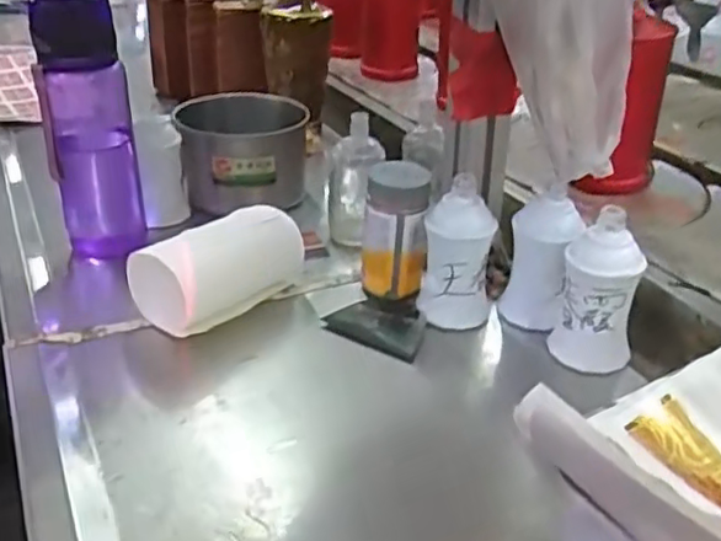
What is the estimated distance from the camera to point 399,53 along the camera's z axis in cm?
127.0

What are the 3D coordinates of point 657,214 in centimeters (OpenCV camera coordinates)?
(29.0, -5.5, 73.0)

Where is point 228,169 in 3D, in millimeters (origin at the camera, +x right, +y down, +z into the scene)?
(-129, -99, 731)

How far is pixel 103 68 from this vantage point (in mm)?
615

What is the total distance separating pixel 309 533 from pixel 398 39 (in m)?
0.855

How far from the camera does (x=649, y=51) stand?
69.7 centimetres

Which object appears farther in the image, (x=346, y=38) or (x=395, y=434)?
(x=346, y=38)

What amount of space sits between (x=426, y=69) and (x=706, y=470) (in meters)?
0.851

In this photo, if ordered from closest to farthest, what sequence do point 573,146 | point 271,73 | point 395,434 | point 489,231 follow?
point 573,146 → point 489,231 → point 395,434 → point 271,73

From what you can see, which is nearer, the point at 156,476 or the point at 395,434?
the point at 156,476

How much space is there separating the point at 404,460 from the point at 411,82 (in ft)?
2.142

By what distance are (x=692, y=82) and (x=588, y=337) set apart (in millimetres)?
716

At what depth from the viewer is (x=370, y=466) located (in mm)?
653

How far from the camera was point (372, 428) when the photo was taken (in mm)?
642

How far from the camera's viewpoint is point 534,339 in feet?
1.984

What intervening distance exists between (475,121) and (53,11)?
0.344 m

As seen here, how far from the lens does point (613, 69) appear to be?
0.467 metres

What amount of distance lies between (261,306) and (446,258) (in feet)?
0.526

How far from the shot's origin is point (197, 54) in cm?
106.7

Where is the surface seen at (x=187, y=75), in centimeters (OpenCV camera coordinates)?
(-25.5, -28.7, 110.1)

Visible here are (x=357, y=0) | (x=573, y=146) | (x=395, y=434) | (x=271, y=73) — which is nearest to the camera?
(x=573, y=146)

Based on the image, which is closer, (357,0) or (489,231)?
(489,231)

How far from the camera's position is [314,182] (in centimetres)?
95.5
